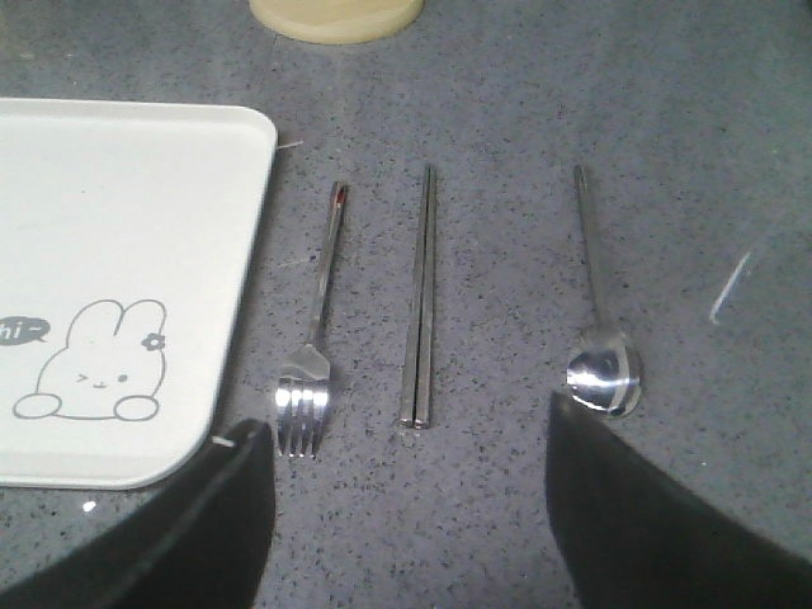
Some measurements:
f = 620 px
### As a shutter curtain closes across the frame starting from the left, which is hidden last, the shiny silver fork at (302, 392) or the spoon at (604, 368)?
the spoon

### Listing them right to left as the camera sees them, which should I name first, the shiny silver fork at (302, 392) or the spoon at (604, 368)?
the spoon

